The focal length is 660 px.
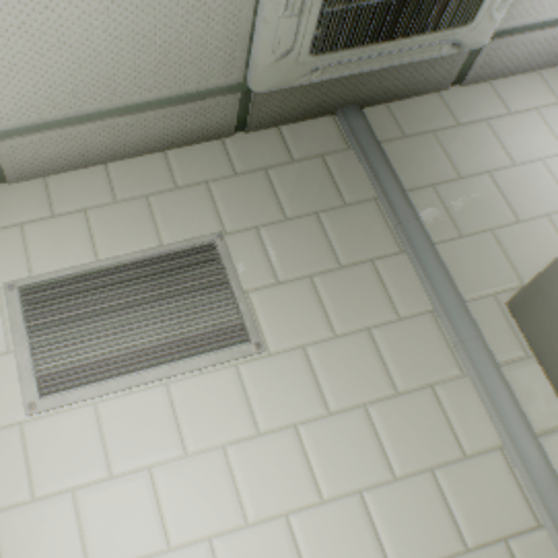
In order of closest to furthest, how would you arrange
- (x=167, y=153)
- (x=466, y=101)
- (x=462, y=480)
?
(x=462, y=480)
(x=167, y=153)
(x=466, y=101)

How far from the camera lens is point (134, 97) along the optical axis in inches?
90.3

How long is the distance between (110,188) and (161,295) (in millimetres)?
515

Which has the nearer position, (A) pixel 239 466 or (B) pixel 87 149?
(A) pixel 239 466

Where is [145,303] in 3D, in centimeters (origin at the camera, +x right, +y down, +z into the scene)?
(-49, 8, 234)

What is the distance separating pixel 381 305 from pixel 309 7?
108cm

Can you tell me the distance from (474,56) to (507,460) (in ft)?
5.34

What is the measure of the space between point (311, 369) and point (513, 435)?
2.20 ft

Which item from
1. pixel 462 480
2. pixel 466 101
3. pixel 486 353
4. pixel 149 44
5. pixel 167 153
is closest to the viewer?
pixel 149 44

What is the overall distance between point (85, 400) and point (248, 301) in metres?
0.67

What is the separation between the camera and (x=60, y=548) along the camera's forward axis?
6.47 ft

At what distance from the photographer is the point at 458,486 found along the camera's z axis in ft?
7.44

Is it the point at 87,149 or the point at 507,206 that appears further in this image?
the point at 507,206

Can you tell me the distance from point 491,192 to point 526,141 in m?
0.34

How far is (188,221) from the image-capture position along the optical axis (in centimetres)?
253

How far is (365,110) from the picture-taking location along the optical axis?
2902mm

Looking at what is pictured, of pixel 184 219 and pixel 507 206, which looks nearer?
pixel 184 219

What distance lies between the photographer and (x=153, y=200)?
2540 millimetres

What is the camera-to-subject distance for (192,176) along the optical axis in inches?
103

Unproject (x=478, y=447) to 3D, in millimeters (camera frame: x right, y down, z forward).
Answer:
(630, 542, 2337)

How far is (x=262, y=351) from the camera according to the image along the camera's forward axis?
7.67 ft

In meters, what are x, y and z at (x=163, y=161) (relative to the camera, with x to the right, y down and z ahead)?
(-0.48, -0.49, 2.63)

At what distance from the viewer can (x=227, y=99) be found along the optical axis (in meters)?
2.50
